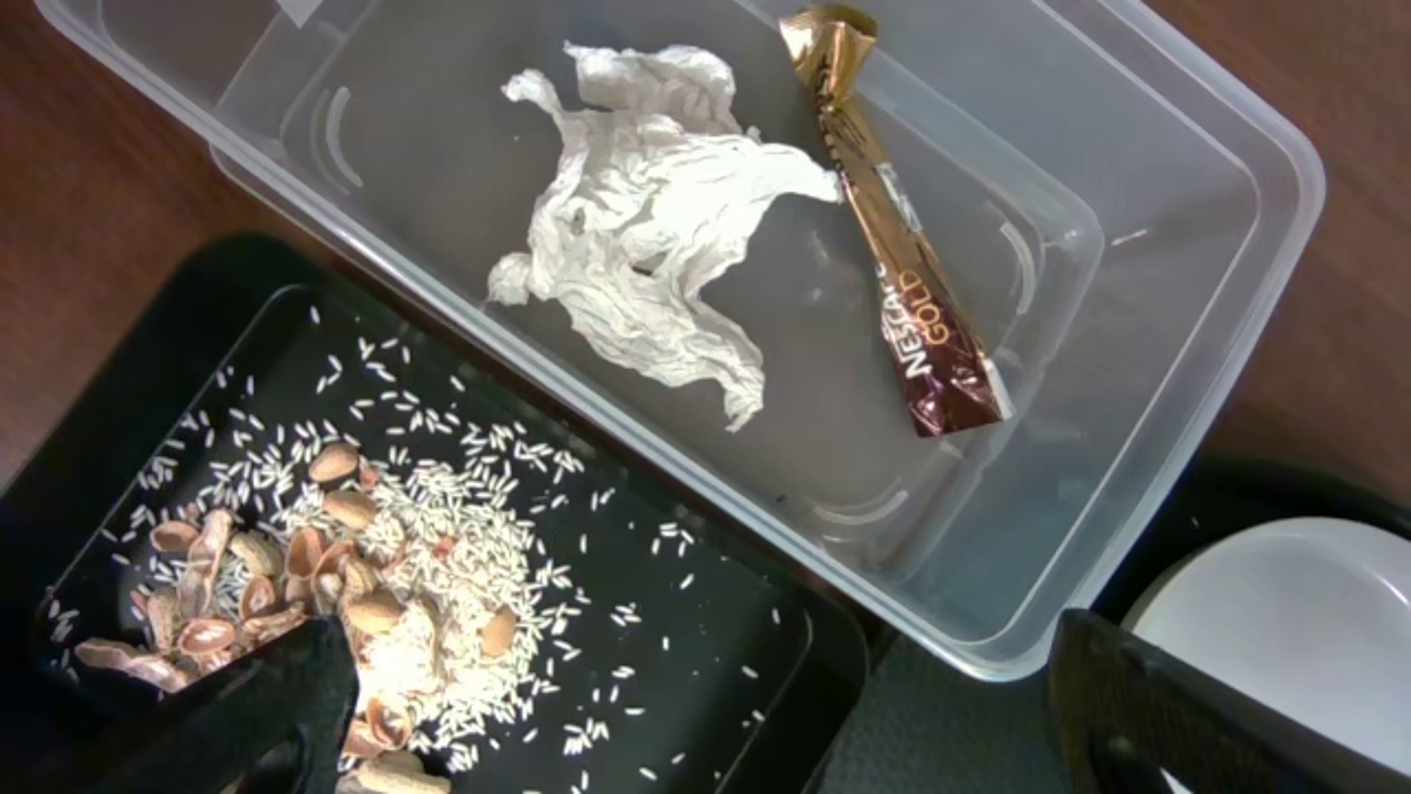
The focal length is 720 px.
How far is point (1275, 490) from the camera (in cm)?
31.0
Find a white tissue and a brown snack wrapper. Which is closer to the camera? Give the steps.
White tissue: at (669, 184), depth ≈ 24.2 cm
Brown snack wrapper: at (953, 389), depth ≈ 27.1 cm
Compare the depths: 24.2 < 27.1
Closer to the camera: white tissue
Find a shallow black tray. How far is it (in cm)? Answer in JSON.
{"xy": [228, 323], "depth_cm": 26.5}
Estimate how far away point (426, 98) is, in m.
0.279
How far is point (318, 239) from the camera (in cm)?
27.2
